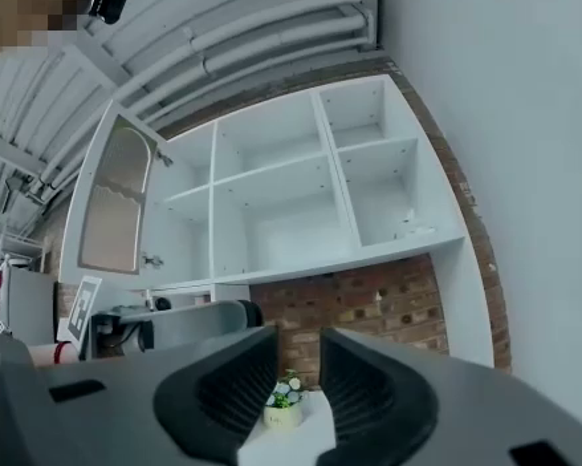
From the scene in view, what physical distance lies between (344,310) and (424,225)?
1.408ft

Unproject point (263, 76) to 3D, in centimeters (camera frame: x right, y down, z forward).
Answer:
(-20.4, -109.2, 118.5)

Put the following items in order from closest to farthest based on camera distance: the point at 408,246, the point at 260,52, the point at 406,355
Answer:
the point at 406,355 < the point at 408,246 < the point at 260,52

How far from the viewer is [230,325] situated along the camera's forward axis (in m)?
0.12

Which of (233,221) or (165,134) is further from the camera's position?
(165,134)

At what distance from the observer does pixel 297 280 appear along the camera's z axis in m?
0.81

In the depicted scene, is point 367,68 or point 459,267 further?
point 367,68

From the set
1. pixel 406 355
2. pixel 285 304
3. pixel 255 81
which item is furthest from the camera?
pixel 255 81

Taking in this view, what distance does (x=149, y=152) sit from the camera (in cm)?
70.2

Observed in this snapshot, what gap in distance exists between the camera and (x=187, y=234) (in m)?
0.85

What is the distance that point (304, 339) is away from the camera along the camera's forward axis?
741 mm

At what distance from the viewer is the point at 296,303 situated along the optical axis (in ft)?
2.58

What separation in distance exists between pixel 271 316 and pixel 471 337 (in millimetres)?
711

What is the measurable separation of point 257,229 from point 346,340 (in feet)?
2.54

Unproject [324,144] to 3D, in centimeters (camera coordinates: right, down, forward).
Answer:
(10.2, -27.8, 58.8)

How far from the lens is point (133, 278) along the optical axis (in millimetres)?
561

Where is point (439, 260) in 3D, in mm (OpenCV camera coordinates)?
(497, 95, 572)

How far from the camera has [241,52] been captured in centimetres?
93.2

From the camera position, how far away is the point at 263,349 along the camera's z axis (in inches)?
3.78

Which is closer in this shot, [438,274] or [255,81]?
[438,274]

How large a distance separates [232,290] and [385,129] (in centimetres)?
88.3

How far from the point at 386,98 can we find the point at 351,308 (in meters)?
0.83

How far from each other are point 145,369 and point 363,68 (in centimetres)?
158.2
